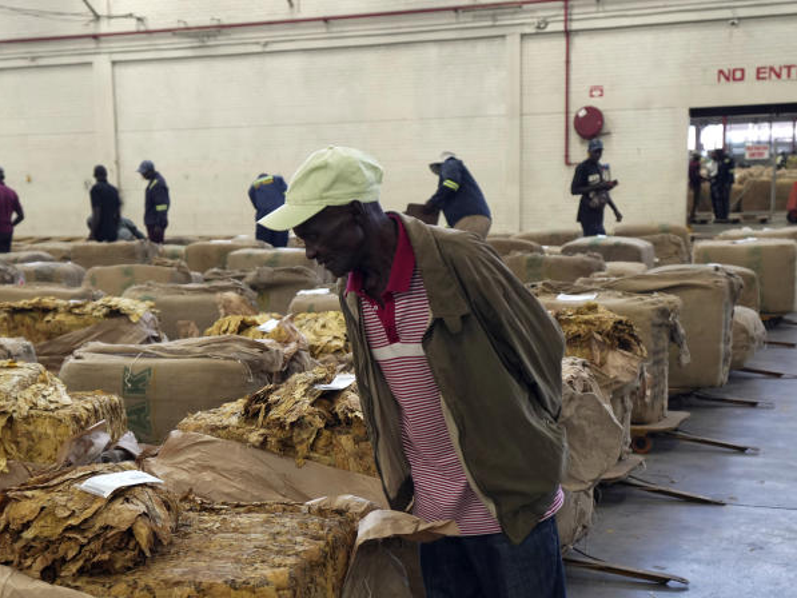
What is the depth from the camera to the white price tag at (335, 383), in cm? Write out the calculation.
Opposite edges: (321, 391), (354, 374)
Physical size parallel to the image plane: about 11.4 cm
Size in the image = sqrt((354 - 321)^2 + (391 - 374)^2) = 37 px
Focal length: about 1180 px
Distance = focal length * physical size / size in the image = 1180 * 11.4 / 37 = 363.6 cm
